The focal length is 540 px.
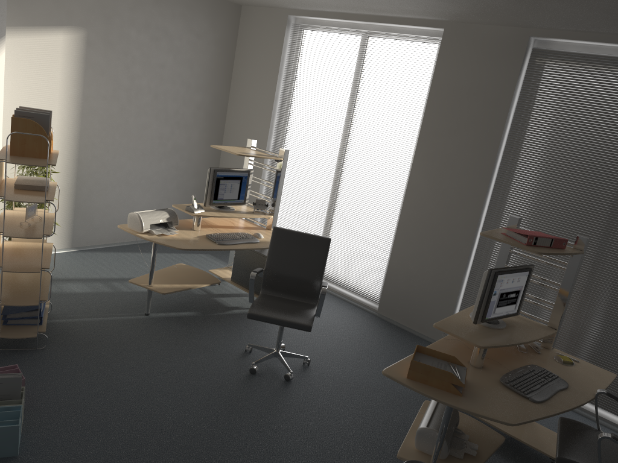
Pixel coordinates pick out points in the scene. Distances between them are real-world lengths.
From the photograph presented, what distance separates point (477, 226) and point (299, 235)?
1.73m

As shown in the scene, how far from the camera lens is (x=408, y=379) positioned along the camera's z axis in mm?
2990

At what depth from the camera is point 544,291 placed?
466 cm

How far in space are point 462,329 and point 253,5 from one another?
4779 millimetres

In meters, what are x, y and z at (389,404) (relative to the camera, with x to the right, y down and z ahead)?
(0.61, 1.32, 4.07)

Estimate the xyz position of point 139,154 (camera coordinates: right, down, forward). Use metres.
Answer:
(-1.95, -0.89, 6.16)

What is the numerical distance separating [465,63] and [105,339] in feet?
12.8

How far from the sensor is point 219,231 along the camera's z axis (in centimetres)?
505

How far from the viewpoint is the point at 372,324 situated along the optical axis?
5.47m

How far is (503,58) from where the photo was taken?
465cm

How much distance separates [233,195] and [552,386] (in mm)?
3244

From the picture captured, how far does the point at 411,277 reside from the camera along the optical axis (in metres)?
5.41

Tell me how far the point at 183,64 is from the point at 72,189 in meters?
1.92

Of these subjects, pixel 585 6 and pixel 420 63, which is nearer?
pixel 585 6

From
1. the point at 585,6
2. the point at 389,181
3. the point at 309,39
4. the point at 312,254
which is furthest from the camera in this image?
the point at 309,39

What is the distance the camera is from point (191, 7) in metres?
6.08

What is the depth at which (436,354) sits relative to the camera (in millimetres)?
3145

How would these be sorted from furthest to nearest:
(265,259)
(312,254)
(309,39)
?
1. (309,39)
2. (265,259)
3. (312,254)

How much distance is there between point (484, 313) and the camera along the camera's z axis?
3424mm

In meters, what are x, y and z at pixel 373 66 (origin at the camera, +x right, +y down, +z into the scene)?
(0.69, -1.76, 5.70)

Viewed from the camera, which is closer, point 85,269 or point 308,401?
point 308,401

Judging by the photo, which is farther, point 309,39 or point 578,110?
point 309,39

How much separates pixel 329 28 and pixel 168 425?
4513mm
